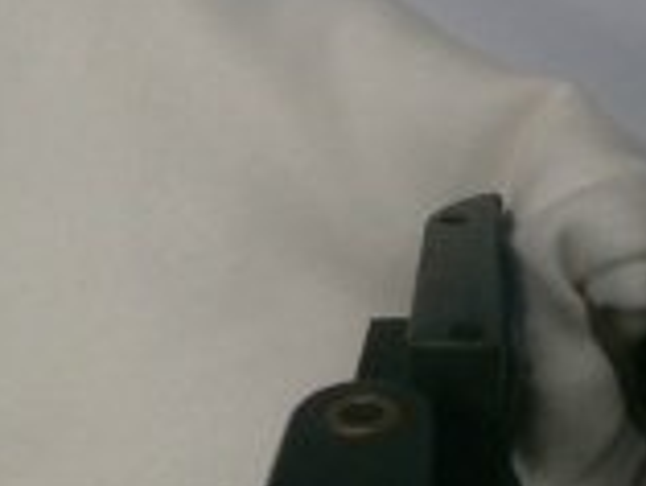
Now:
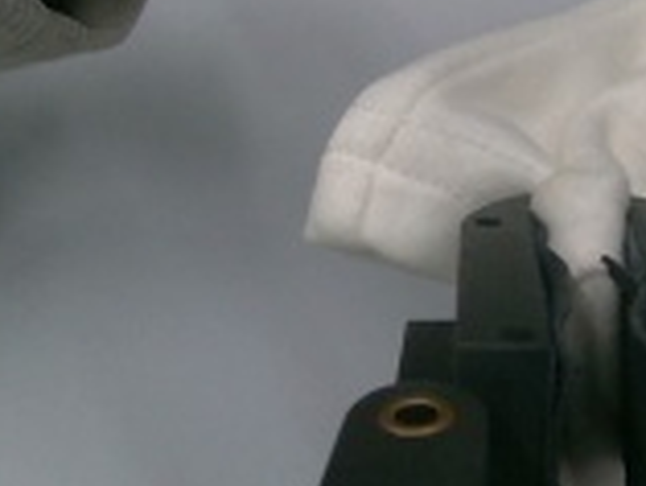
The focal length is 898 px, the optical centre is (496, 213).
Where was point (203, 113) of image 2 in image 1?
out of view
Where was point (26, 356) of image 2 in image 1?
out of view
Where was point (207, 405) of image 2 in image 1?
out of view
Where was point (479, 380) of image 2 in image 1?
on the gripper
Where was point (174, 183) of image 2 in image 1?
out of view
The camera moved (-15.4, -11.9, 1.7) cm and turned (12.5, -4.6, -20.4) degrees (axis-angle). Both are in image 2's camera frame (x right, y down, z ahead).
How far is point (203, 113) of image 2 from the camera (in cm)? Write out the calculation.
Match in image 1: out of view, so can't triangulate
Depth ≈ 24.4 cm
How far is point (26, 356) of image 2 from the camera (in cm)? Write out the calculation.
Match in image 1: out of view, so can't triangulate
Depth ≈ 20.0 cm
